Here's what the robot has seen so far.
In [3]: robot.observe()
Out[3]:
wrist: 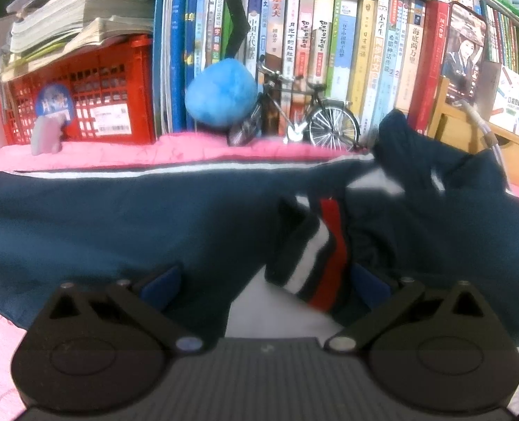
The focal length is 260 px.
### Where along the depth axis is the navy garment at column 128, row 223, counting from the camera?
Around 17.2 cm.

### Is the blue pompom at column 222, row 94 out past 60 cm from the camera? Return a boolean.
false

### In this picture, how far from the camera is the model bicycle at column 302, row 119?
It's 29.6 cm away.

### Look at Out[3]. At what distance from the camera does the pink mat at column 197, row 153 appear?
About 28.1 cm.

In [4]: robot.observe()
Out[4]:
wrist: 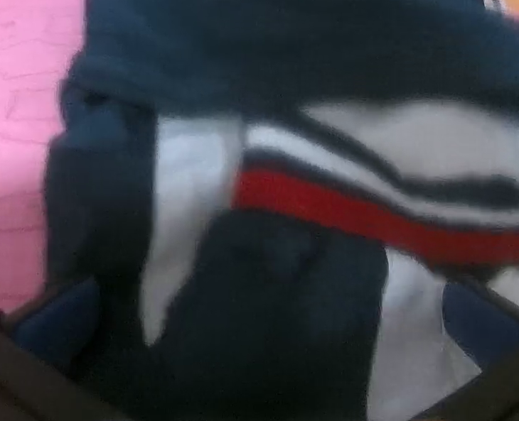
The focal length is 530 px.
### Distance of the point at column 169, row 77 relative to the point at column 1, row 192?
Straight line: 9.2 cm.

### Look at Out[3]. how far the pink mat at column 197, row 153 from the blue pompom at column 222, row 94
It comes to 7.5 cm.

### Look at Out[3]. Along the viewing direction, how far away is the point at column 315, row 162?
24.2 cm or so.

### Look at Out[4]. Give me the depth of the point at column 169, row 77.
Roughly 23.4 cm from the viewpoint.

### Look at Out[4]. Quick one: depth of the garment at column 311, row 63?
Close to 26.7 cm.

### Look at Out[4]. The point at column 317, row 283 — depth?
About 14.2 cm.

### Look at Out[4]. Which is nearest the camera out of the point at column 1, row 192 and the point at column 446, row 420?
Looks like the point at column 446, row 420.

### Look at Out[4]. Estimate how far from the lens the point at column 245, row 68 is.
That's 25.4 cm.

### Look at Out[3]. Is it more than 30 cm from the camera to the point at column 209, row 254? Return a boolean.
false

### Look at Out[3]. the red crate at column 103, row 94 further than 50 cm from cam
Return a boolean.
false

